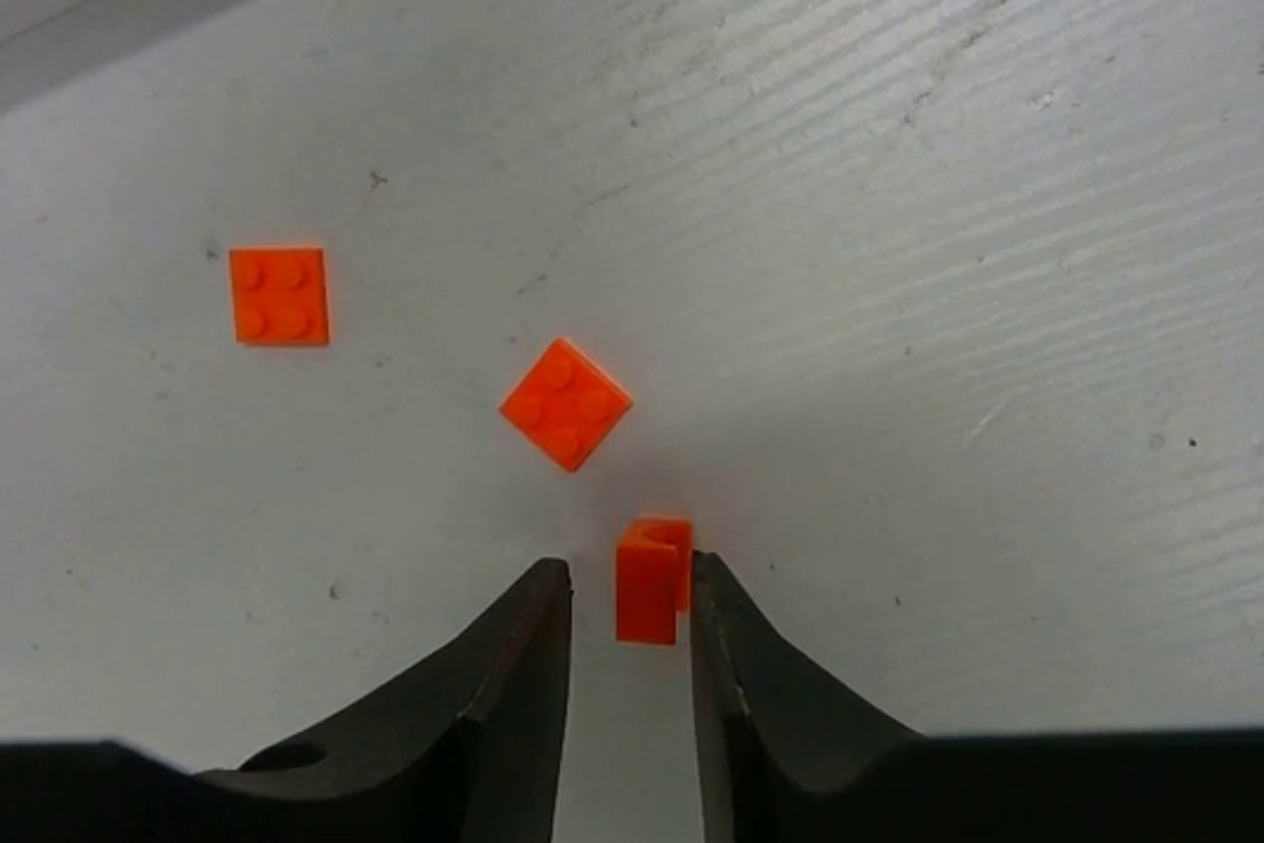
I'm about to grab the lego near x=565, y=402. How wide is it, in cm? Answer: To grasp the lego near x=565, y=402, the gripper must open about 1.6 cm.
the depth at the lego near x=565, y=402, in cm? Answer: The lego near x=565, y=402 is at a depth of 15.4 cm.
